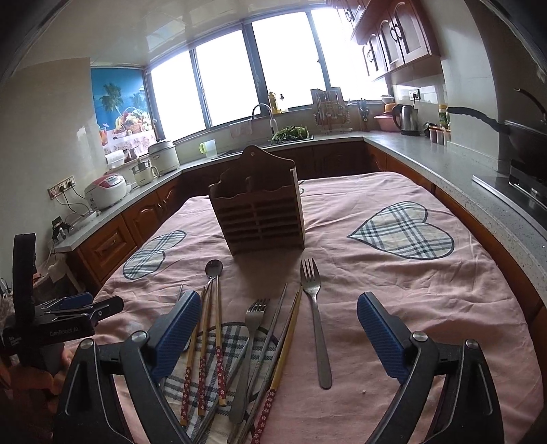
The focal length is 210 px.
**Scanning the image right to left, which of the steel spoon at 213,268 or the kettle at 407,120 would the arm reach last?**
The steel spoon

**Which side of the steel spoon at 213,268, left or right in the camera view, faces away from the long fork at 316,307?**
Left

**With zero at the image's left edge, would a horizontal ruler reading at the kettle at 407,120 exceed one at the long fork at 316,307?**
Yes

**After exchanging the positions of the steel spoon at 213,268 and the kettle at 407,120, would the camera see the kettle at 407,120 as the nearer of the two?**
Yes

